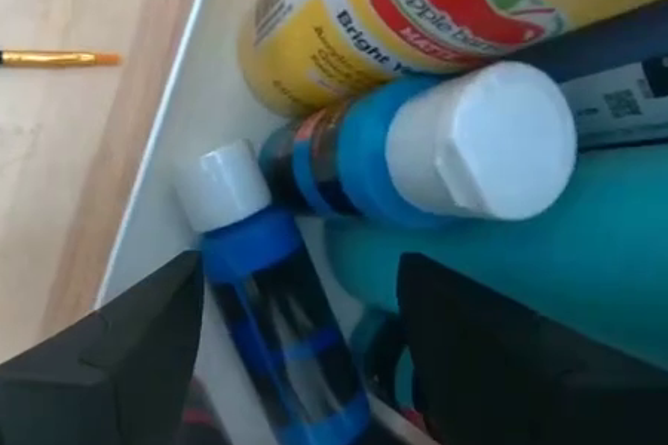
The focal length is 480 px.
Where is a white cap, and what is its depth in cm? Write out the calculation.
Location: (483, 137)
Opposite edges: (480, 70), (480, 217)
Apparent span = 217 - 70 = 147 px
Real span ≈ 2.4 cm
Depth = focal length × real span / apparent span = 480 × 2.4 / 147 = 7.8 cm
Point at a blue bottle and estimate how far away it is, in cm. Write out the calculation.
Location: (291, 347)
Opposite edges: (226, 322), (320, 282)
Apparent span = √((320 - 226)² + (322 - 282)²) = 102 px
Real span ≈ 3.0 cm
Depth = focal length × real span / apparent span = 480 × 3.0 / 102 = 14.1 cm
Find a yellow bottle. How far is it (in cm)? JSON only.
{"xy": [377, 11], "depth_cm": 9.2}
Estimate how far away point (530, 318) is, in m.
0.07
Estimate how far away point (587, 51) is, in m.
0.09
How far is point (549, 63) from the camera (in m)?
0.10
